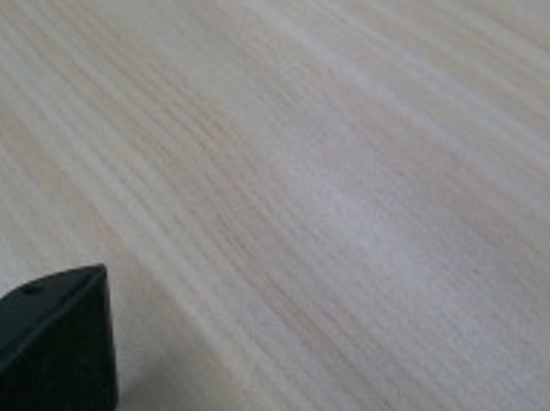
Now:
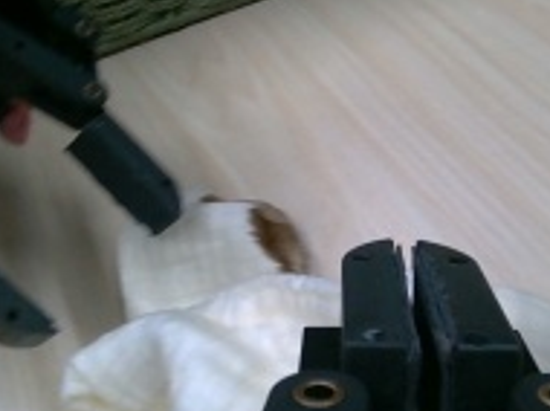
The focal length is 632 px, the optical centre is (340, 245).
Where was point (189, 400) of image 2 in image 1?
out of view
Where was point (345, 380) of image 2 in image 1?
on the gripper
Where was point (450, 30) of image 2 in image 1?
out of view
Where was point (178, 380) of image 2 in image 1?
out of view
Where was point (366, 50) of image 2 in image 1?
out of view
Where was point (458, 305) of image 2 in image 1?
on the gripper
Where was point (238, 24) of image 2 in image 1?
out of view
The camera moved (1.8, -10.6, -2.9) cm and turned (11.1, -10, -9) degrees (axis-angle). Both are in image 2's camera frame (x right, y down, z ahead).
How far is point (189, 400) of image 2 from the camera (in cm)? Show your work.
Match in image 1: out of view, so can't triangulate
Depth: about 13.8 cm
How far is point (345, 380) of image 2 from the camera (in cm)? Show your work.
Match in image 1: it moves with the camera, so can't triangulate
Depth: about 7.2 cm
